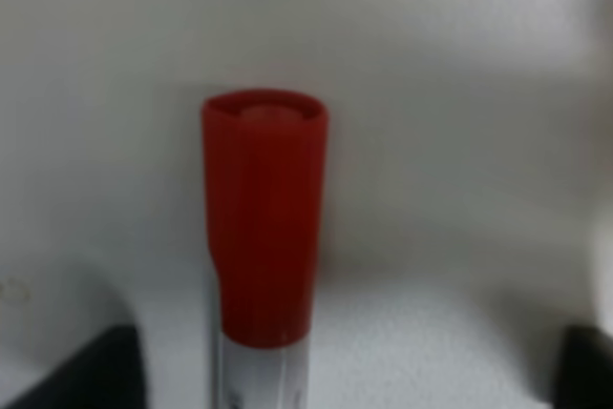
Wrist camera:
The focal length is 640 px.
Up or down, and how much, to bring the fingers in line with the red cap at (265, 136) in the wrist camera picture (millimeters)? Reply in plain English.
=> In the end effector frame, the vertical misalignment between the approach axis and the red cap at (265, 136) is 52 millimeters up.
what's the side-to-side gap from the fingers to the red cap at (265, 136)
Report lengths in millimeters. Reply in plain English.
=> The sideways correction needed to align the end effector with the red cap at (265, 136) is 12 millimeters to the left.
